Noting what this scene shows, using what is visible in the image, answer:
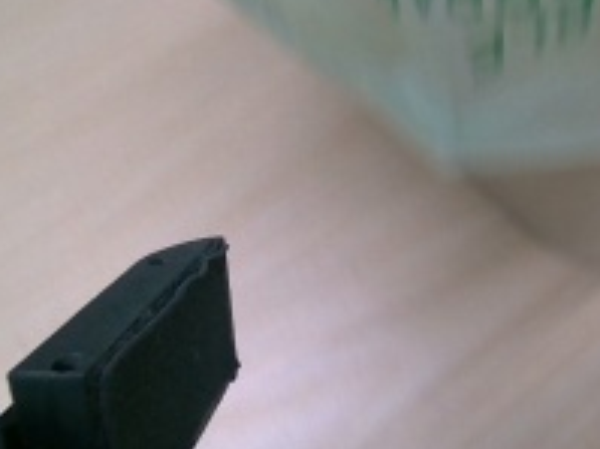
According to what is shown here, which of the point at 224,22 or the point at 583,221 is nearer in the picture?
the point at 583,221

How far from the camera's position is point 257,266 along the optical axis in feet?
0.721

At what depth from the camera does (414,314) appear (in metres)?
0.194

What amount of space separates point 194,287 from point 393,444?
0.110m

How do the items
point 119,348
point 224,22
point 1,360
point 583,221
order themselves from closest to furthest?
point 119,348 → point 583,221 → point 1,360 → point 224,22

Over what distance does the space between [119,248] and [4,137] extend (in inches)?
3.42

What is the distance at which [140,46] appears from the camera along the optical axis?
0.302 metres

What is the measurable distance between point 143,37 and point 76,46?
0.031m

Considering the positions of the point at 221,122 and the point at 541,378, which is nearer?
the point at 541,378

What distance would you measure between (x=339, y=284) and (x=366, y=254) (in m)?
0.013

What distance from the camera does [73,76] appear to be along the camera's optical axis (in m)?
0.302

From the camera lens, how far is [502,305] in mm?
187

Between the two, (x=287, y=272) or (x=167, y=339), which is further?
(x=287, y=272)

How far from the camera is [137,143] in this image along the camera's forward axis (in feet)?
0.879

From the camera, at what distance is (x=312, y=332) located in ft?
0.658

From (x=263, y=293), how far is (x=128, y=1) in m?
0.180

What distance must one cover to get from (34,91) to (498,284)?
0.216 meters

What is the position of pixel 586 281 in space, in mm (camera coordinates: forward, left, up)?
(183, -85, -17)

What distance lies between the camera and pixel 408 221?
21.3 centimetres

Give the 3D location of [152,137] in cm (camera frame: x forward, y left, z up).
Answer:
(26.8, 5.5, 3.3)

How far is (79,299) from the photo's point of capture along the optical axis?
9.15 inches

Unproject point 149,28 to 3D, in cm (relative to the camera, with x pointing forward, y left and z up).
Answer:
(30.8, 6.4, 8.6)

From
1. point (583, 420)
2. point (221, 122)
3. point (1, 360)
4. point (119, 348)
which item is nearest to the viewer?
point (119, 348)
